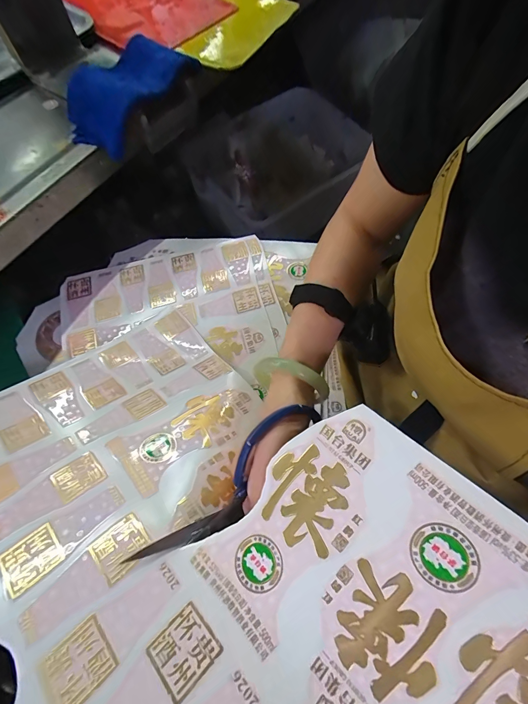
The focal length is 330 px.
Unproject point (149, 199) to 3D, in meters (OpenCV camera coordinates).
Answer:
(-0.410, -0.546, 1.169)

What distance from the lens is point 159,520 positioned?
0.849 feet

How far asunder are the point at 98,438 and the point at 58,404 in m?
0.07

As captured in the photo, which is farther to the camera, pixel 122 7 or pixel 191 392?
pixel 122 7

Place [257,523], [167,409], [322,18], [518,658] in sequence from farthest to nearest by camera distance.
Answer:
[322,18]
[167,409]
[257,523]
[518,658]

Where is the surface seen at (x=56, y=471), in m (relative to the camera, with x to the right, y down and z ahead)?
(-0.180, 0.104, 0.284)

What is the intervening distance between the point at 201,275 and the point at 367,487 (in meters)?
0.38

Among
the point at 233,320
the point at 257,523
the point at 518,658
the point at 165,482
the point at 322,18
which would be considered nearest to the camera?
the point at 518,658

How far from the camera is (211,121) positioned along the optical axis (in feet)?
3.70

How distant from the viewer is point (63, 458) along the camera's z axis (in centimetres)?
29.2

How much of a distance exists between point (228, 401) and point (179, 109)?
41.1cm

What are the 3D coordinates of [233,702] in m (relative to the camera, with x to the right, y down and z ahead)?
(-0.017, 0.200, 0.186)

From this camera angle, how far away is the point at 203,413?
0.35 meters

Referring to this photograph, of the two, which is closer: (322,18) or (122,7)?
(122,7)

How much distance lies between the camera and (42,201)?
1.317ft

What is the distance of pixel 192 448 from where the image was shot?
309mm

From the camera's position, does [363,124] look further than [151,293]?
Yes

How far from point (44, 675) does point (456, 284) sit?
1.119ft

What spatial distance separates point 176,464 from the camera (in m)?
0.29

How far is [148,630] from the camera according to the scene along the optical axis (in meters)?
0.21

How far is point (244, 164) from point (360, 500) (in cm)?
125.5

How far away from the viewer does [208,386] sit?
380mm

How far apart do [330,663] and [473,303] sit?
0.760ft
